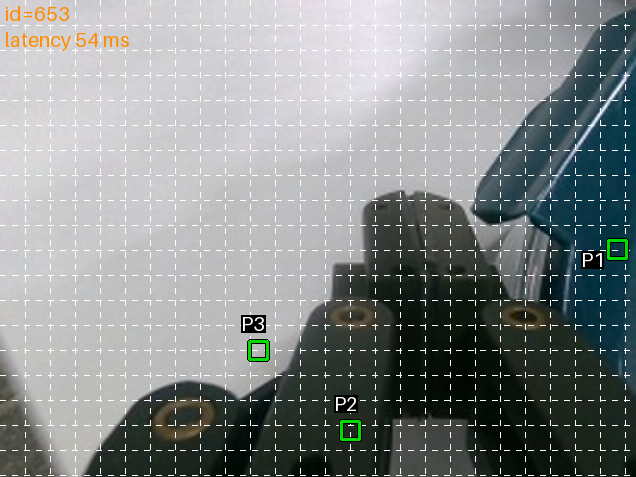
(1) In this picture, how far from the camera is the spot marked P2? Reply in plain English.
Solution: In camera coordinates, the spot marked P2 has a depth of 5.6 cm.
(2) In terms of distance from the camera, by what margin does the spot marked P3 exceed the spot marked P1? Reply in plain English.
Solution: Compared with the spot marked P1, the spot marked P3 is farther from the lens by 4.9 cm.
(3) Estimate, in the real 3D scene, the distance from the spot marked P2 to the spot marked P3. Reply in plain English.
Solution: As the crow flies, the spot marked P2 to the spot marked P3 is 8.0 cm.
